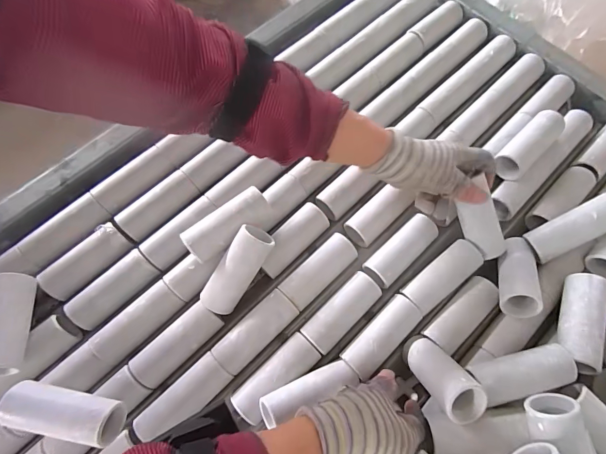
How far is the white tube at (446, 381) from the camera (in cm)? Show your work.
Opposite edges: (414, 339), (480, 418)
Real size: about 10.2 cm
Apparent size = sqrt((480 - 414)^2 + (418 - 339)^2) = 103 px
Focal length: about 350 px
Distance = focal length * real size / apparent size = 350 * 10.2 / 103 = 34.7 cm
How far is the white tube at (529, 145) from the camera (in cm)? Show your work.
Opposite edges: (498, 176), (560, 114)
Real size: about 11.5 cm
Apparent size = sqrt((560 - 498)^2 + (176 - 114)^2) = 88 px
Distance = focal length * real size / apparent size = 350 * 11.5 / 88 = 45.7 cm
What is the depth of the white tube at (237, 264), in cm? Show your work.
Opposite edges: (262, 230), (210, 311)
Real size: about 10.7 cm
Apparent size = sqrt((262 - 210)^2 + (311 - 230)^2) = 96 px
Distance = focal length * real size / apparent size = 350 * 10.7 / 96 = 39.0 cm
